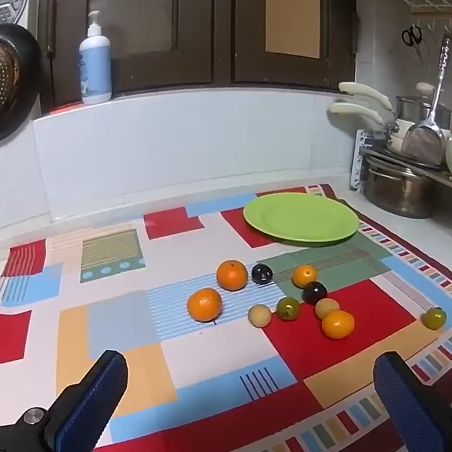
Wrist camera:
If this photo were placed immediately to the right of another photo, would the green plate at <306, 218> be closer to the join than to this photo's outer edge?
1: no 2: yes
1
With the camera turning rightward, would whatever is at the centre of the current view leave the shot earlier or later than the green plate at <306, 218>?
1: earlier 2: later
1
